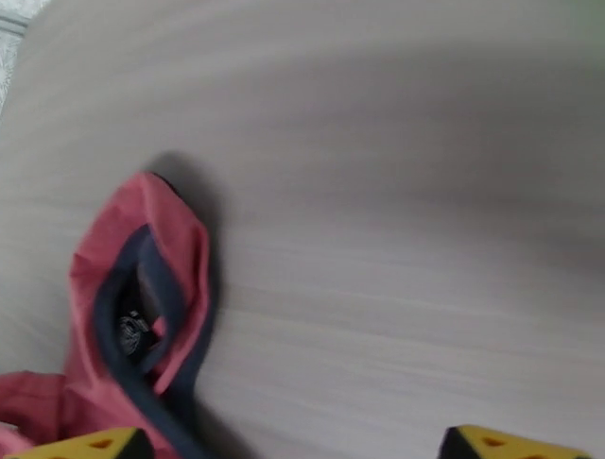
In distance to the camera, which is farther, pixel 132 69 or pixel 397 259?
pixel 132 69

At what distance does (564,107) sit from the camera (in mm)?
137

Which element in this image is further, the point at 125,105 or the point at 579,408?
the point at 125,105

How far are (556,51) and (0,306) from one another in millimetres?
635

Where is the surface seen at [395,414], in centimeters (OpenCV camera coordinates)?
(4.3, 8.4, 16.5)

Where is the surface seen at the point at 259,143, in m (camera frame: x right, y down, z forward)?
(-0.023, -0.047, 0.211)

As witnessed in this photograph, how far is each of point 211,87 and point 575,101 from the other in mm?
204

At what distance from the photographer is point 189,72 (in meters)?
0.246

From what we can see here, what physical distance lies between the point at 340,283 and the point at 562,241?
103 mm

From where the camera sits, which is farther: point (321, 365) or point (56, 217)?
point (56, 217)

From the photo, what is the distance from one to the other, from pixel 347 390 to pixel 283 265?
0.069m

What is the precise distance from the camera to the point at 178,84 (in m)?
0.250

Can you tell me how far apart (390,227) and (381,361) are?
6.0 cm

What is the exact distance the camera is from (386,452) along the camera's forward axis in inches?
6.47

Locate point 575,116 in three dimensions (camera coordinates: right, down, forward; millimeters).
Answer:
(117, -51, 135)

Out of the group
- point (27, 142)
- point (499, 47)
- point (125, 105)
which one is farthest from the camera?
point (27, 142)

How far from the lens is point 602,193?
12.8 cm

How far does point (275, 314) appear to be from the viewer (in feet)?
0.653

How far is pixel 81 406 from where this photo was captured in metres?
0.216

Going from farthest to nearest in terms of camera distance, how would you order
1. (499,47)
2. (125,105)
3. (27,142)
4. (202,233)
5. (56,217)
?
(27,142) > (56,217) > (125,105) > (202,233) > (499,47)

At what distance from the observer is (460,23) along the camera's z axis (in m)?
0.162

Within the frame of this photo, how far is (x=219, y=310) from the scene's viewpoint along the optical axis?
0.217 metres

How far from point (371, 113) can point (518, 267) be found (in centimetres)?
9.7
